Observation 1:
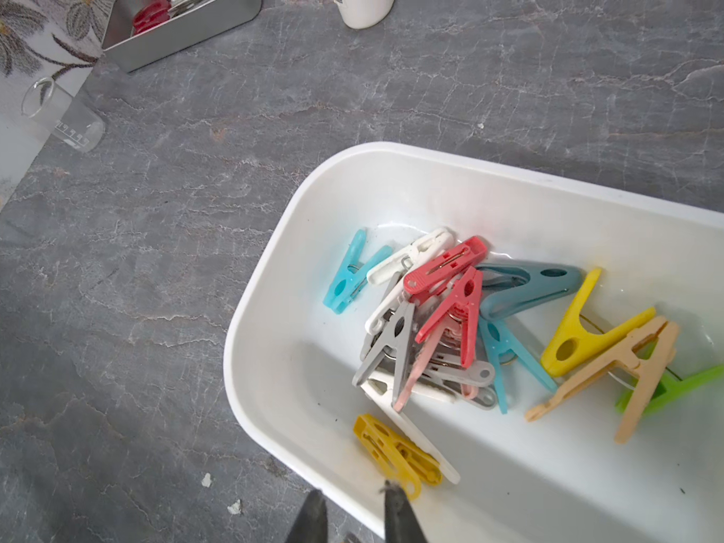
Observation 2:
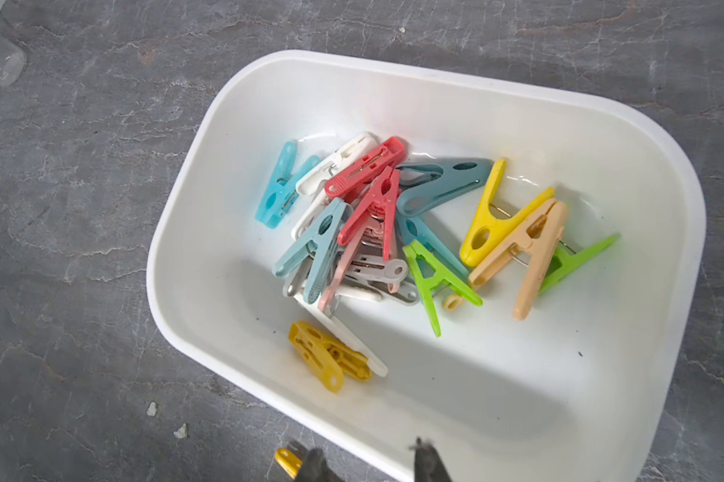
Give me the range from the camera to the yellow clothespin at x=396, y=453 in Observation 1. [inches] Around 7.6 inches
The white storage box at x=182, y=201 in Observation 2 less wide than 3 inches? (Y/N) N
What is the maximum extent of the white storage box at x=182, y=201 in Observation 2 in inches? Around 9.6 inches
